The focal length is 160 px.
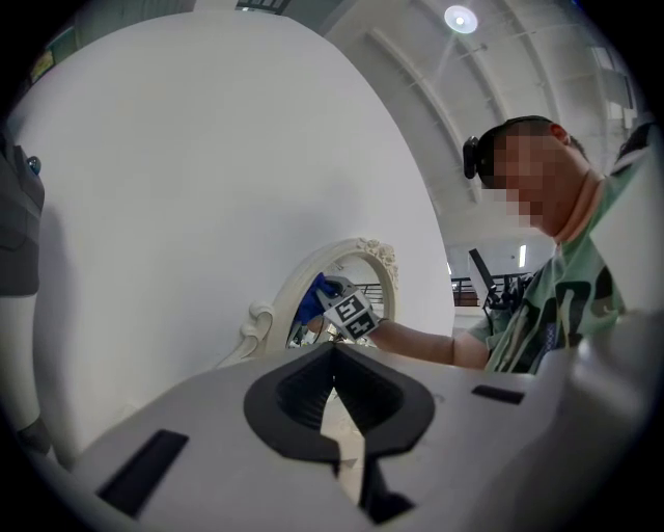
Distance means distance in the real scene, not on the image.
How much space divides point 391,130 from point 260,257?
1.534 metres

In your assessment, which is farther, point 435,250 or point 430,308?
point 435,250

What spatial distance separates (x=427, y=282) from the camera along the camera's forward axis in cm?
101.7

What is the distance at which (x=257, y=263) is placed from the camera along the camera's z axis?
0.360 metres

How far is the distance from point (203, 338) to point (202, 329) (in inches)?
0.74

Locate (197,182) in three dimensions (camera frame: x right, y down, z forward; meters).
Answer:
(-0.322, -0.202, 0.281)

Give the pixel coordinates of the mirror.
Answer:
(348,272)

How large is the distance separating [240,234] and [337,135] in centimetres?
63.0

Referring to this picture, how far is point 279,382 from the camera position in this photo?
2.39 inches

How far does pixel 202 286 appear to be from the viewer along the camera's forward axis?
0.920 feet

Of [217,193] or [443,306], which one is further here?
[443,306]

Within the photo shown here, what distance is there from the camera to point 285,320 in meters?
0.354

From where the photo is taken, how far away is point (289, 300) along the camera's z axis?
37.0cm

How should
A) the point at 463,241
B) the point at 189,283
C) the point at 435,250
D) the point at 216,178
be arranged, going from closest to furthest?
the point at 189,283 → the point at 216,178 → the point at 435,250 → the point at 463,241

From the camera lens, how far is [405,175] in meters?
1.025

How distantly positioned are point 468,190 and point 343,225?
19.650 feet

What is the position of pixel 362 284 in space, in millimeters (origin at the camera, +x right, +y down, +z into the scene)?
(119, 69, 597)

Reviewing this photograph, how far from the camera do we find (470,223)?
429.4 cm
